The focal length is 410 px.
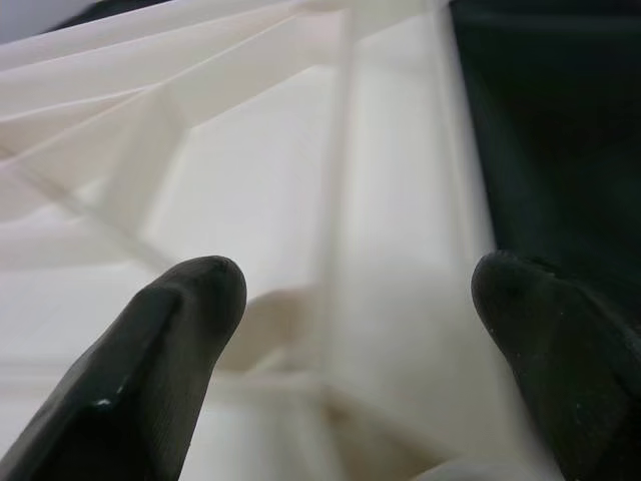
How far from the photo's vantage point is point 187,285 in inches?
3.05

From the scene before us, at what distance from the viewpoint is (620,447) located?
5.8 cm

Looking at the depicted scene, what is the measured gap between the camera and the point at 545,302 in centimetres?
7.6

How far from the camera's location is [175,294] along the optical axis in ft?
0.23

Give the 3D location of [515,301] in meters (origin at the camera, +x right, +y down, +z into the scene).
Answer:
(0.041, 0.013, 0.086)

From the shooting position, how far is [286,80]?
22.5 centimetres

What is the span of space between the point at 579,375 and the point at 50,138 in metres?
0.26

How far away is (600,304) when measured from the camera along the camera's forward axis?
67mm

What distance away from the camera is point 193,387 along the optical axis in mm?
75

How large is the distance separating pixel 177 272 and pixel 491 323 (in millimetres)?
72

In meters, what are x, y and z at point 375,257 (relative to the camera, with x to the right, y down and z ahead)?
(0.018, 0.006, 0.143)

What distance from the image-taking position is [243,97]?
22.4 cm

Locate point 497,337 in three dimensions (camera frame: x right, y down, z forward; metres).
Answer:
(0.040, 0.023, 0.094)

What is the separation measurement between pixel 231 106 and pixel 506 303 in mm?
184

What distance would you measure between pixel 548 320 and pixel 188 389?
0.07 metres

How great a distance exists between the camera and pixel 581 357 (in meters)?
0.07

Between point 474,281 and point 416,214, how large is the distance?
0.05m

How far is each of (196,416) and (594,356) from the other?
0.07 metres
